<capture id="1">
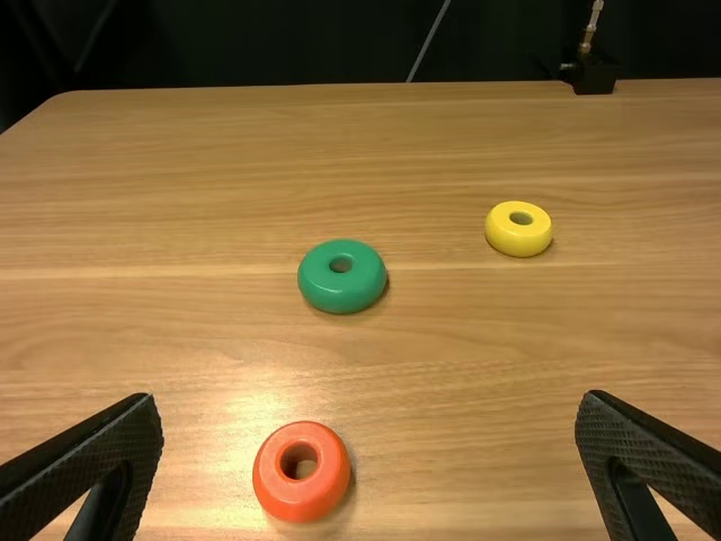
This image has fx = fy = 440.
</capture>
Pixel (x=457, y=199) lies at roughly 37 centimeters from the camera.
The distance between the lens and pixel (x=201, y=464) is 21 centimeters.
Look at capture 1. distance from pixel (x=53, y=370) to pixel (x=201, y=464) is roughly 12 centimeters
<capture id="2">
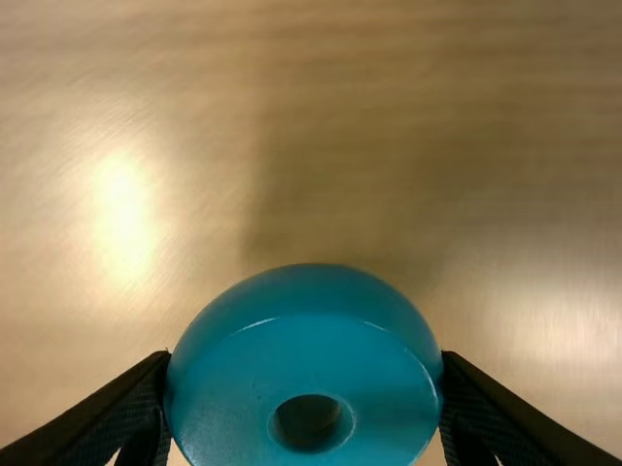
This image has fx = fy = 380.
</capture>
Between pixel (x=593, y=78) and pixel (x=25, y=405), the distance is 23 centimeters.
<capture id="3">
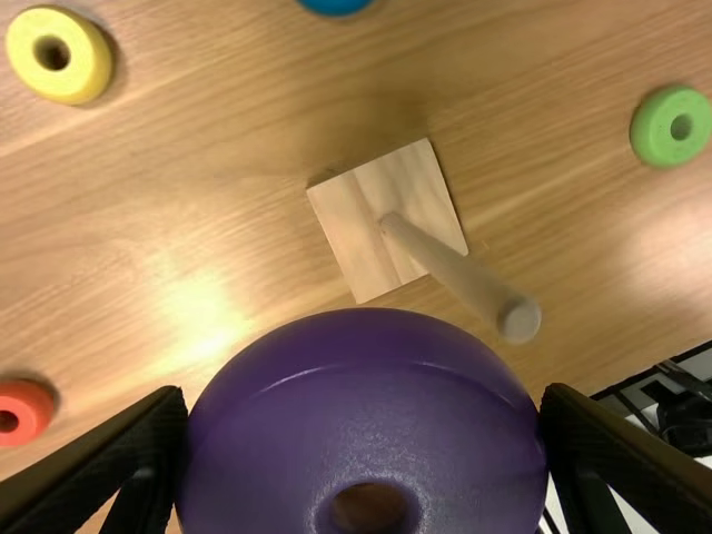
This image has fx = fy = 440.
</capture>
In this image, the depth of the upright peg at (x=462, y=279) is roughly 15 centimeters.
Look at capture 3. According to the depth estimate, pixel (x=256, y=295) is 30 centimeters from the camera.
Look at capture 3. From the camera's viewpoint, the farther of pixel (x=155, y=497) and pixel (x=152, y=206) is pixel (x=152, y=206).
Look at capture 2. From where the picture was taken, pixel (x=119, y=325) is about 14 centimeters away.
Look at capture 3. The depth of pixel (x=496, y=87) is 29 centimeters.
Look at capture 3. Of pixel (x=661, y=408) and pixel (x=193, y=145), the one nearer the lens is pixel (x=193, y=145).
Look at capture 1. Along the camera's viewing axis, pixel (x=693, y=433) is 22 centimeters out.
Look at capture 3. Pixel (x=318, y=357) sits 8 centimeters from the camera.
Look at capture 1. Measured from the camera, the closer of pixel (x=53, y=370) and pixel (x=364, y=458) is pixel (x=364, y=458).
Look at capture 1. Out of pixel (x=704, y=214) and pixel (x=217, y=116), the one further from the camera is pixel (x=217, y=116).
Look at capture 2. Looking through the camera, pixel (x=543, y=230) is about 13 centimeters away.
